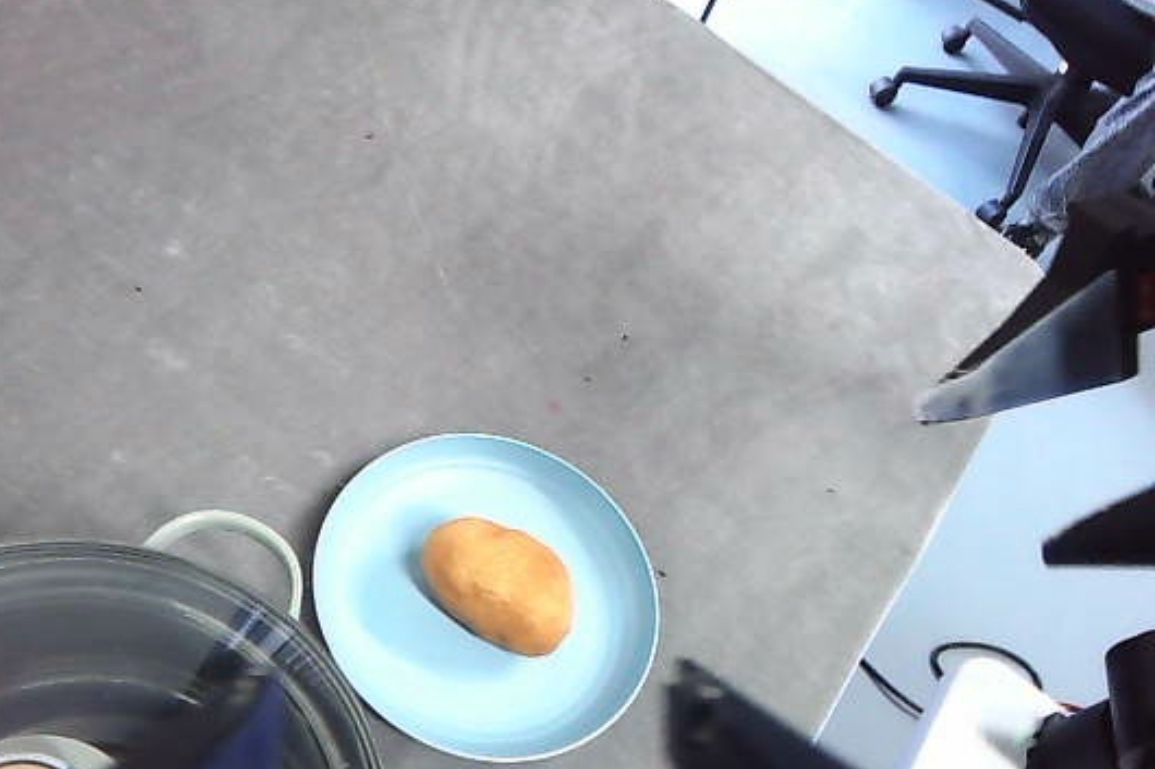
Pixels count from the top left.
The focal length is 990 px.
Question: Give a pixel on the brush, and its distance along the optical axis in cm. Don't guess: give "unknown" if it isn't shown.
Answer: unknown

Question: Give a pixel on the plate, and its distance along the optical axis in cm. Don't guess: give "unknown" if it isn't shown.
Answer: <395, 648>, 54.2 centimetres

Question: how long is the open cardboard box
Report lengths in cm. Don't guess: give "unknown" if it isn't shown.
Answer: unknown

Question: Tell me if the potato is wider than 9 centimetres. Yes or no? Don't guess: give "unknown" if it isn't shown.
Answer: no

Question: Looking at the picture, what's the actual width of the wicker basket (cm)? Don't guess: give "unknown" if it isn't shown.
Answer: unknown

